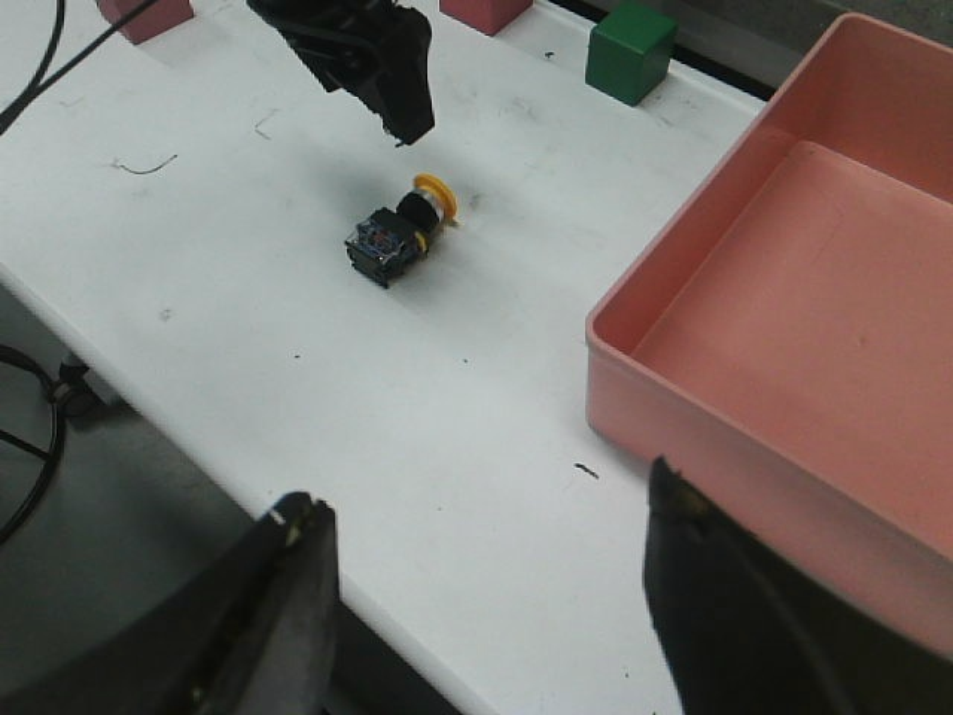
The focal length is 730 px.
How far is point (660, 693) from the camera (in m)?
0.358
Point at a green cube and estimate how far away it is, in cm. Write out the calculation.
Position in the image: (630, 45)
Edge pixels: (591, 32), (666, 70)
Size in the image = √((666 - 591)² + (70 - 32)²) = 84 px
Physical size ≈ 6.7 cm
Distance = focal length · physical size / size in the image = 730 · 6.7 / 84 = 58.2 cm
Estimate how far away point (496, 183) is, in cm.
53.9
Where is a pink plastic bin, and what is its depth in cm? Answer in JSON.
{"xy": [772, 346], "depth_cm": 45.5}
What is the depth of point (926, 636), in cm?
35.2
